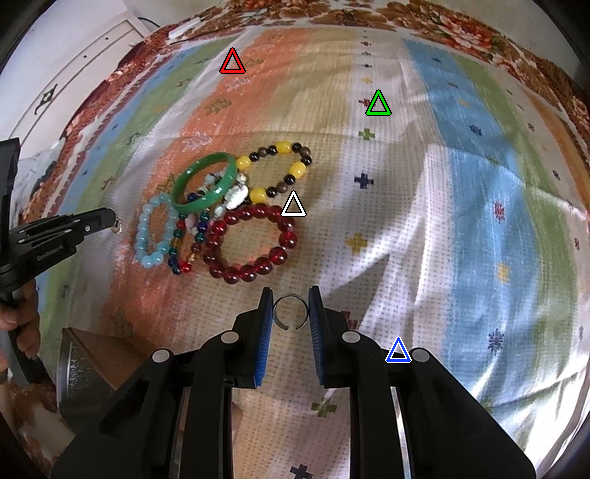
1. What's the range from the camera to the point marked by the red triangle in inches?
12 inches, roughly.
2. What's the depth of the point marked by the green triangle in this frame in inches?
Looks like 8 inches.
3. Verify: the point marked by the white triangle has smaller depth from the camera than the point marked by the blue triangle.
no
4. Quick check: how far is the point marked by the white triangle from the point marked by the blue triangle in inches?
Best guess: 5 inches.
